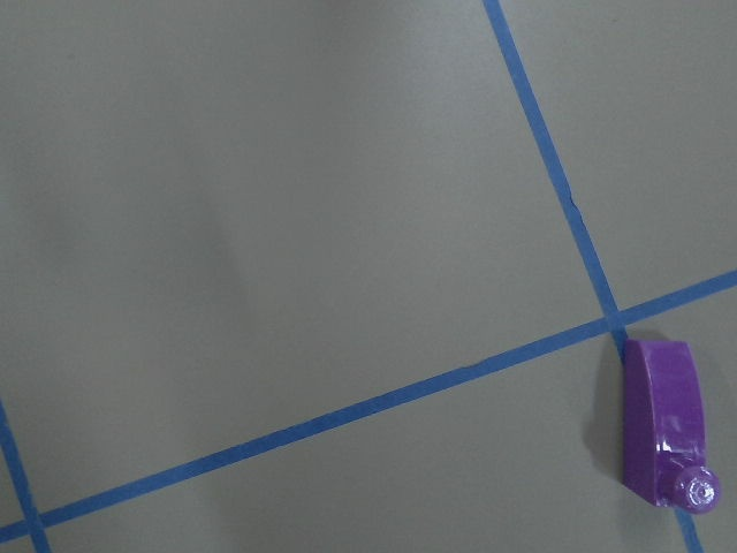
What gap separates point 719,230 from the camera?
353 mm

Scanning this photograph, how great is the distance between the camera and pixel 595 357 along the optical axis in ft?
1.148

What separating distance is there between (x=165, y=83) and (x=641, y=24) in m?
0.322

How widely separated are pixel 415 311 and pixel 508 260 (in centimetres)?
7.0

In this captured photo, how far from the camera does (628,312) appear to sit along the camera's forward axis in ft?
1.151

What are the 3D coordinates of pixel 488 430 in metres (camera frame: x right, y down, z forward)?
(0.078, 0.098, 0.348)

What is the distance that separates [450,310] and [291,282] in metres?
0.106

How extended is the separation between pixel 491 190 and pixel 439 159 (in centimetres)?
4.0

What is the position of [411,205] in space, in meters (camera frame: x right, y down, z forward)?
(0.028, -0.049, 0.355)

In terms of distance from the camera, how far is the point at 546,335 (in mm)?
351

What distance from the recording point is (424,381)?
0.350 metres

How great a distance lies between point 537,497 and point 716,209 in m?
0.223

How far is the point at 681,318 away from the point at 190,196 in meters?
0.333

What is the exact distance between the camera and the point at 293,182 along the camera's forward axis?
1.168 ft

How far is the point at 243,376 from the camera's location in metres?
0.351

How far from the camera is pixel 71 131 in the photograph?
1.175 feet

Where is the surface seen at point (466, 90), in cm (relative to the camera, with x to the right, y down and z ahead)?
(6.5, -12.6, 35.7)

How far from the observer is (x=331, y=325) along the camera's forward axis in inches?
13.87
